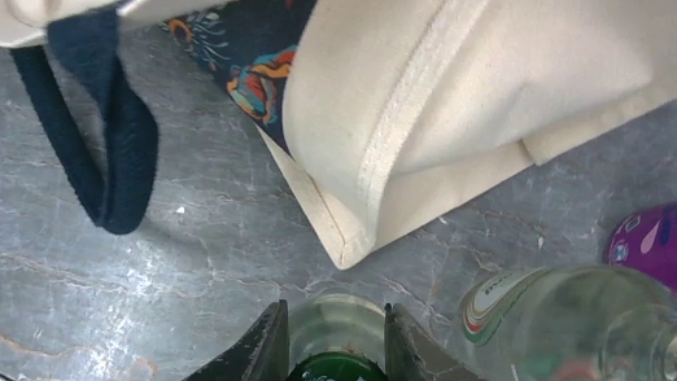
- In the camera image, if the gripper moves a little to the right, is it moving toward or away from the Chang bottle at (x=580, y=336)?
= toward
- If a hook dragged the navy handle at (x=81, y=40) horizontally until it reached the nearer side edge of the picture, would it move right or left?
= left
- Going to the navy handle at (x=81, y=40) after the Chang bottle at (x=580, y=336), would the gripper head left or right?
= left
